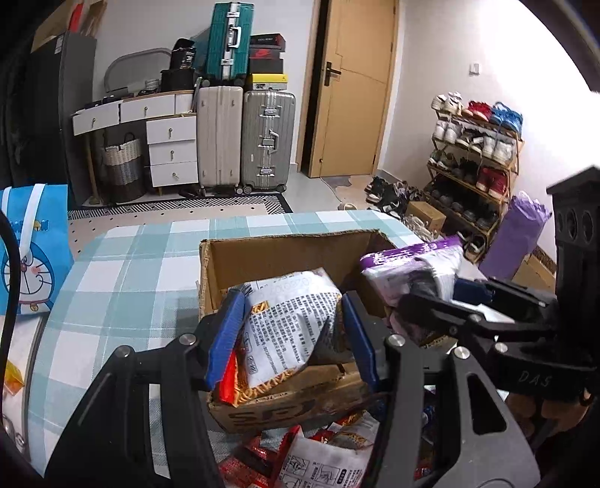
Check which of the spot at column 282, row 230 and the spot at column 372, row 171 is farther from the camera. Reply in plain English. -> The farther one is the spot at column 372, row 171.
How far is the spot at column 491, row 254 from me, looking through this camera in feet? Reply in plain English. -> The spot at column 491, row 254 sits about 3.8ft away.
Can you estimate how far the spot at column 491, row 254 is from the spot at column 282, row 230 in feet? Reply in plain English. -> Around 5.1ft.
